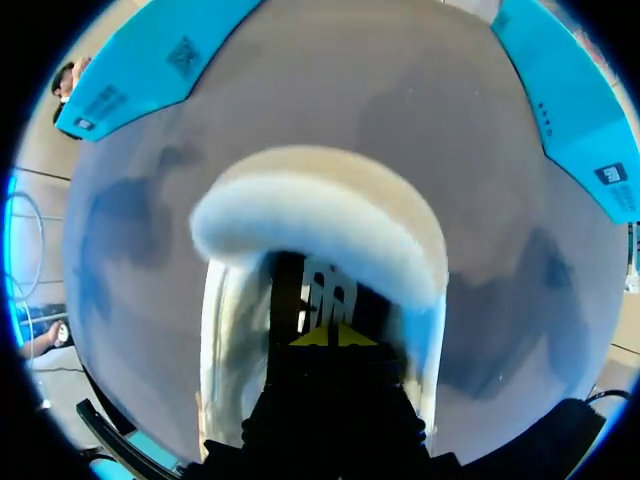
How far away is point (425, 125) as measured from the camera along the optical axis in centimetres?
13.7

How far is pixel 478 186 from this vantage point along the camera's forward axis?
0.443 feet

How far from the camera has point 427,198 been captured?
13.8 cm

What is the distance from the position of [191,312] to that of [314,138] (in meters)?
0.178

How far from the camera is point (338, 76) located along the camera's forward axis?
0.141m

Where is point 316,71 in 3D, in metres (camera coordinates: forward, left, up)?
(0.142, 0.016, 0.158)

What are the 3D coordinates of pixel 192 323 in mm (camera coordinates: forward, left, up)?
(148, 127, -70)

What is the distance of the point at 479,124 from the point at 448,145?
0.168ft

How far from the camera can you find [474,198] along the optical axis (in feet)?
0.444

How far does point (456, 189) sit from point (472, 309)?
95 mm

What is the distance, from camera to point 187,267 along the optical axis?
0.148 m

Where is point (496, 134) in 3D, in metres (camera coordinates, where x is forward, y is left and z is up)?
(0.133, -0.152, 0.105)

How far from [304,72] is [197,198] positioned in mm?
147

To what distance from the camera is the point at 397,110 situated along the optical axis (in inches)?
5.44

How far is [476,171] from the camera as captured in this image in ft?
0.442

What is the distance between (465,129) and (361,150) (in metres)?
0.099

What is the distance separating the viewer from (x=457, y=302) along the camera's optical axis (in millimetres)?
136

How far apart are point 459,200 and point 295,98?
0.155m
